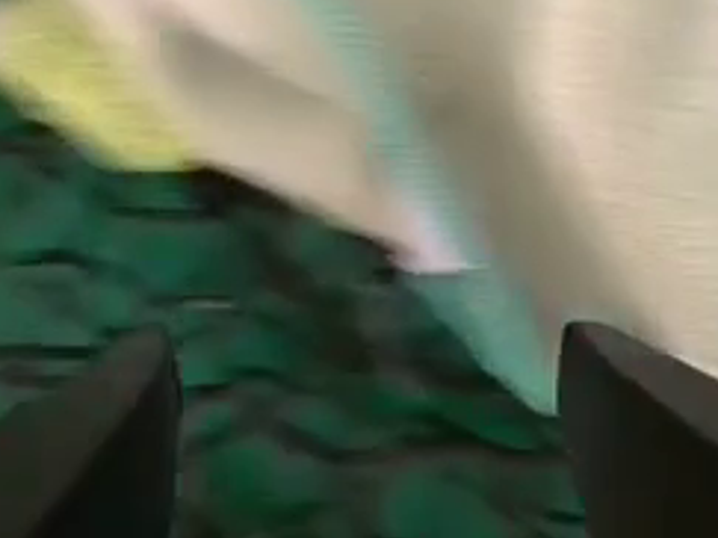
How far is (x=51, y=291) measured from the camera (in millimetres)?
231

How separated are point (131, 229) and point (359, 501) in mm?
88

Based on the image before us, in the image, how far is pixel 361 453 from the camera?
0.241 m

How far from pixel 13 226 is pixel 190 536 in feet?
0.297

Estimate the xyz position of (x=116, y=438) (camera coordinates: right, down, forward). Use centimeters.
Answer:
(-2.0, 1.4, 7.8)

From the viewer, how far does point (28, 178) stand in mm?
222

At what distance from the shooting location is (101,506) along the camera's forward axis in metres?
0.075

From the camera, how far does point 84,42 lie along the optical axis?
0.614 feet

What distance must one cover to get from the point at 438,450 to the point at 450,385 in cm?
1.7

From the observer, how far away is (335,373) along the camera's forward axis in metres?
0.237

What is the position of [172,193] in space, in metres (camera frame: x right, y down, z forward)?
(-0.044, -0.018, 0.221)

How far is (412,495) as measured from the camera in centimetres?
24.3

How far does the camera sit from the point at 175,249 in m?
0.229

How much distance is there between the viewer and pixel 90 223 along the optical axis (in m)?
0.227

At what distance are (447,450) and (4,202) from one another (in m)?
0.124

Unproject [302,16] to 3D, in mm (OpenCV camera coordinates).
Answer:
(-10, -46, 171)
